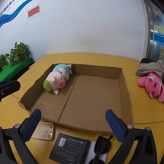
The pig at (x=57, y=79) measures 9.5 cm across.
The camera's distance to the box at (x=123, y=80) comes out to 32.2 cm.
A string stretched from the box at (x=123, y=80) to the pig at (x=57, y=79) would measure 32.4 cm.
